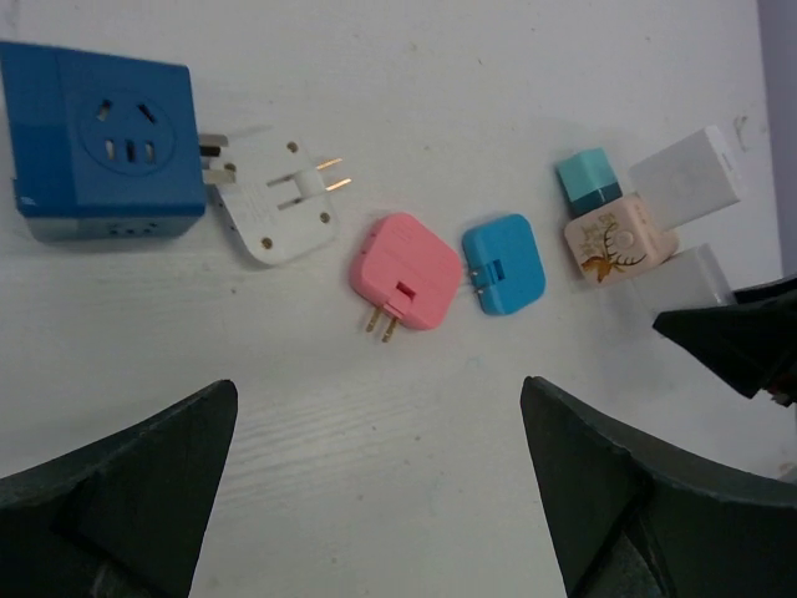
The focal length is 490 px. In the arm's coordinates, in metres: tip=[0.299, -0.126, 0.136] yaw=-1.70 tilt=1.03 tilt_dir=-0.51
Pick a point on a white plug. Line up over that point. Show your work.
White plug: pixel (275, 206)
Where the gripper would land: (261, 364)
Offset right in the image ≈ 0.001 m
Offset up in the image ≈ 0.081 m
Image right, in the arm's axes = (cos(yaw), sin(yaw)) = (cos(-1.70), sin(-1.70)) = (-0.129, -0.992)
Image up, in the arm's axes = (-sin(yaw), cos(yaw)) = (0.992, -0.129)
Move = offset right · image right + offset up · image up = 0.001 · (-0.129, -0.992) + 0.081 · (0.992, -0.129) = (0.080, -0.011) m
New position = tip + move = (0.299, -0.126) + (0.080, -0.011) = (0.379, -0.137) m
Length of the move = √(0.080² + (-0.011)²) = 0.081 m
Already lined up (within 0.02 m)? 0.081 ≥ 0.02, so no
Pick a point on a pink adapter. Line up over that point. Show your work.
Pink adapter: pixel (405, 270)
Where the gripper would land: (261, 364)
Offset right in the image ≈ 0.080 m
Offset up in the image ≈ 0.054 m
Image right, in the arm's axes = (cos(yaw), sin(yaw)) = (cos(-1.70), sin(-1.70)) = (-0.129, -0.992)
Image up, in the arm's axes = (-sin(yaw), cos(yaw)) = (0.992, -0.129)
Move = offset right · image right + offset up · image up = 0.080 · (-0.129, -0.992) + 0.054 · (0.992, -0.129) = (0.043, -0.086) m
New position = tip + move = (0.299, -0.126) + (0.043, -0.086) = (0.342, -0.212) m
Length of the move = √(0.043² + (-0.086)²) = 0.096 m
Already lined up (within 0.02 m)? 0.096 ≥ 0.02, so no
